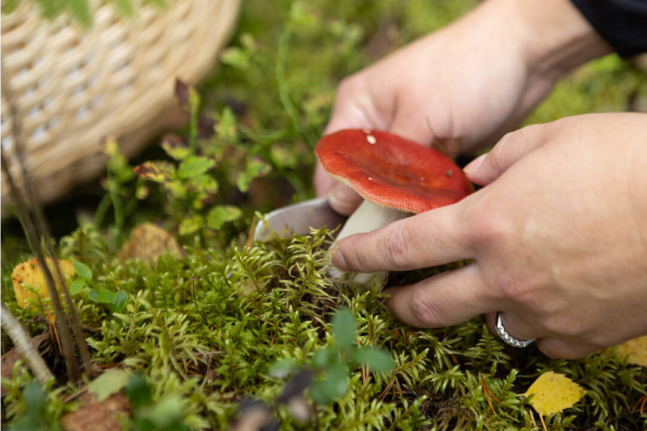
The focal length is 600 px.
I'd like the distance from the camera to the red mushroom cap at (392,169). Answer in a sentence. -> The depth is 27.8 cm.
Estimate depth: the silver ring at (508,336). Tell me briefly. -> 25.7 cm from the camera.
Quick one: depth of the knife at (298,219)? Tell me briefly. -> 30.0 cm or so.
I'd like the distance from the camera to point (629,148). Tell me briefly. -> 22.0 cm, roughly.
How far does point (244,306) lie from the point of view of this shot? Tell me briefly. -> Roughly 26.5 cm.
I'm checking: point (510,225) further than 9.1 cm from the camera? True or false? -> True
Compute the depth of point (405,98) in camera coordinates. Tell me briefly. -> 33.3 cm, roughly.
